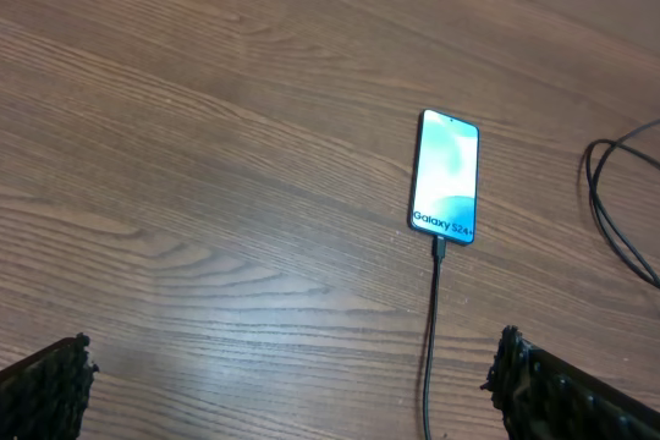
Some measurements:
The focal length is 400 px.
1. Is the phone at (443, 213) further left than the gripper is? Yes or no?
no
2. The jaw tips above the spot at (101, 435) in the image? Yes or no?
yes
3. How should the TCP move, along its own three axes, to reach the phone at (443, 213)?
right 17.6 cm, down 10.9 cm, forward 31.7 cm
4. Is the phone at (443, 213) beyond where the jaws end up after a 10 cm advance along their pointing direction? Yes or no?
yes
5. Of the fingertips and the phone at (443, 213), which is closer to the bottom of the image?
the fingertips
